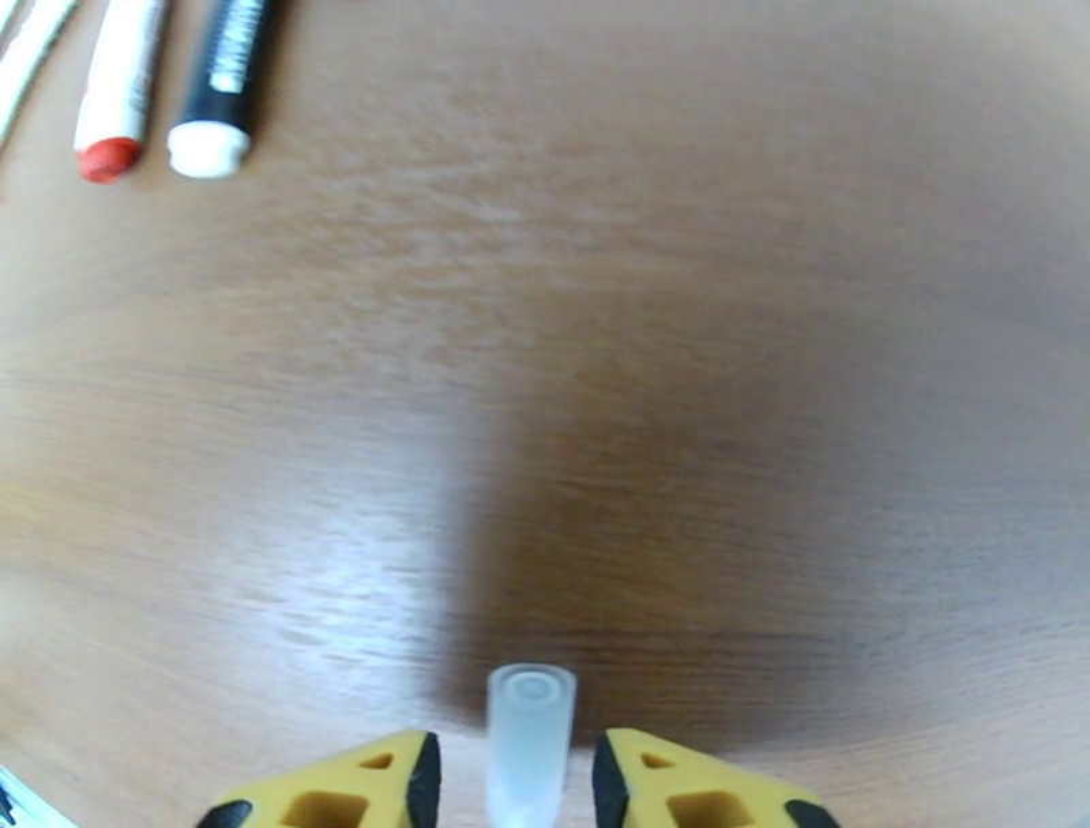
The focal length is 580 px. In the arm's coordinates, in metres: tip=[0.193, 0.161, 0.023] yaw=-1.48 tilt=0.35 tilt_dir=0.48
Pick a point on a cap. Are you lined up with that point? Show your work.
Cap: at (529, 722)
Going straight down, the gripper lands at: (552, 700)
Gap right in the picture ≈ -0.005 m
Gap up in the picture ≈ -0.006 m
Picture right, in the arm's axes = (cos(yaw), sin(yaw)) = (cos(-1.48), sin(-1.48)) = (0.091, -0.996)
Picture up, in the arm's axes = (-sin(yaw), cos(yaw)) = (0.996, 0.091)
Move = gap right × picture right + gap up × picture up = -0.005 × (0.091, -0.996) + (-0.006) × (0.996, 0.091) = (-0.006, 0.004) m
Target = tip + move = (0.193, 0.161) + (-0.006, 0.004) = (0.187, 0.165) m
Distance to move = √((-0.006)² + 0.004²) = 0.007 m
Lined up (within 0.02 m)? 0.007 < 0.02, so yes
